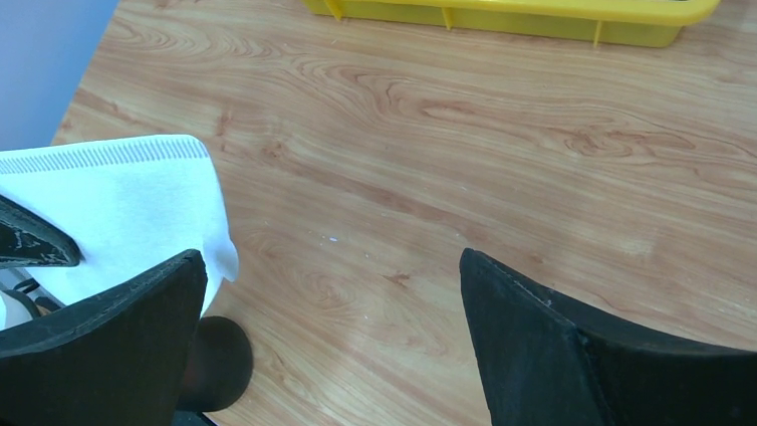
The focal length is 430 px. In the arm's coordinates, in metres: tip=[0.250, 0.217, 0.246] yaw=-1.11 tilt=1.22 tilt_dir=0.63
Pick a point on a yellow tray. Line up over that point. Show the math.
Yellow tray: at (640, 22)
Where the gripper would land: (447, 309)
Error right in the image ≈ 0.157 m
Error up in the image ≈ 0.182 m
Image right, in the arm's axes = (cos(yaw), sin(yaw)) = (cos(-1.11), sin(-1.11)) = (0.445, -0.896)
Image up, in the arm's axes = (-sin(yaw), cos(yaw)) = (0.896, 0.445)
Move = error right · image right + error up · image up = 0.157 · (0.445, -0.896) + 0.182 · (0.896, 0.445) = (0.233, -0.060) m
Target = tip + move = (0.250, 0.217) + (0.233, -0.060) = (0.483, 0.157) m
Distance to move = √(0.233² + (-0.060)²) = 0.241 m
Lined up before moving (within 0.02 m)? 0.241 ≥ 0.02, so no
